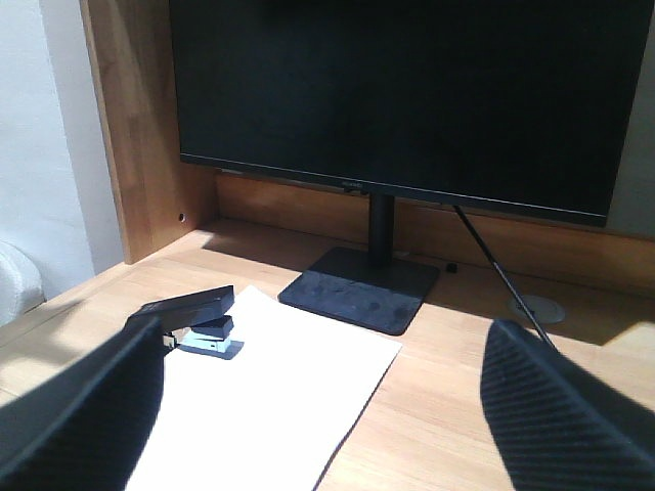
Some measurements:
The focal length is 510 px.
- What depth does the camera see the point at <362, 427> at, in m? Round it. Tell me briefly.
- 0.46 m or so.
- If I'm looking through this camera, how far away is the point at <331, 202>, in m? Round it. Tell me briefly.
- Depth: 0.82 m.
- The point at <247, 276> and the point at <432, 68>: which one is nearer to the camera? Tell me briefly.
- The point at <432, 68>.
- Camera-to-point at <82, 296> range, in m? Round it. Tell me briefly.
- Looks like 0.68 m.
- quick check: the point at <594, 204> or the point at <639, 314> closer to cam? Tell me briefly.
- The point at <594, 204>.
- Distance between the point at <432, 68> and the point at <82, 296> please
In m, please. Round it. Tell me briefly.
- My estimate is 0.53 m.
